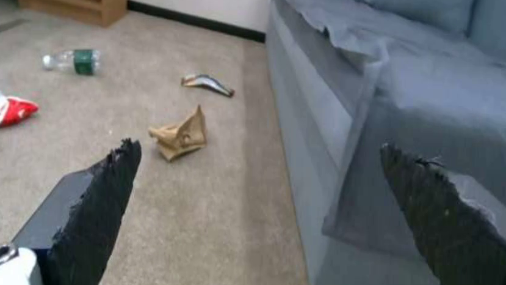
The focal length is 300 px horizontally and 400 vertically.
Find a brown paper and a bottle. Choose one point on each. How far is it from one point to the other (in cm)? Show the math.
Brown paper: at (185, 137), depth ≈ 75.1 cm
Bottle: at (79, 61), depth ≈ 98.2 cm
Difference in the image plane ≈ 44.2 cm
Depth difference = 98.2 - 75.1 = 23.1 cm
Total distance = √(difference in the image plane² + depth difference²) = √(44.2² + 23.1²) = 49.9 cm
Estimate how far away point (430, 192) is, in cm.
9.8
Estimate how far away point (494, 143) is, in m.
0.36
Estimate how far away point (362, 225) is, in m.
0.39
